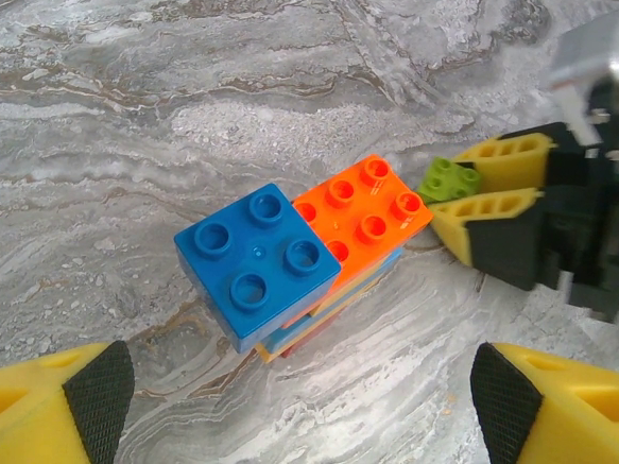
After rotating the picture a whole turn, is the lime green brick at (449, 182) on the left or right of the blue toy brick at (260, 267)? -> right
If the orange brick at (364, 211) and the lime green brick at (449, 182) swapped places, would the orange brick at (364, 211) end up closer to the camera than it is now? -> no
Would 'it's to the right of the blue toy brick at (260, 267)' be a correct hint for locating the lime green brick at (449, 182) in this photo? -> yes
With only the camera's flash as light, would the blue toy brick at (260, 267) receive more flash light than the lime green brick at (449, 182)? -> yes
